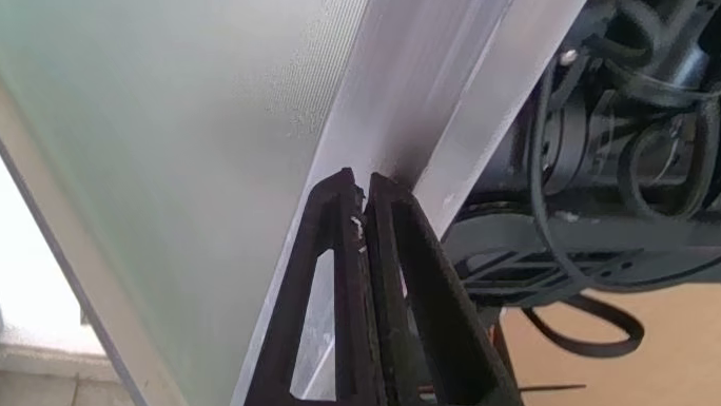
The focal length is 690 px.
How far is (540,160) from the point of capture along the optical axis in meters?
0.329

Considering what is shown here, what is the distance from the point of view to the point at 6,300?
111.5 centimetres

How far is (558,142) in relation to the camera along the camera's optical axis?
1.087ft

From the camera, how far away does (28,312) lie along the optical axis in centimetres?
115.7

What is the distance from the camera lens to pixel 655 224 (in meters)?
0.364

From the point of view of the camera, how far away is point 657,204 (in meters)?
0.362

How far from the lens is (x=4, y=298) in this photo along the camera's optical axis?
1105mm

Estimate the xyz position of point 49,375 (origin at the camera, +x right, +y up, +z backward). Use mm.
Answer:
(-703, -389, -1483)

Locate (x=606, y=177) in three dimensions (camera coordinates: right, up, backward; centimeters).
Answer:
(11.9, 1.2, -35.0)

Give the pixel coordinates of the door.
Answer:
(467, 17)

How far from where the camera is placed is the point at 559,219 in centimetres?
35.5
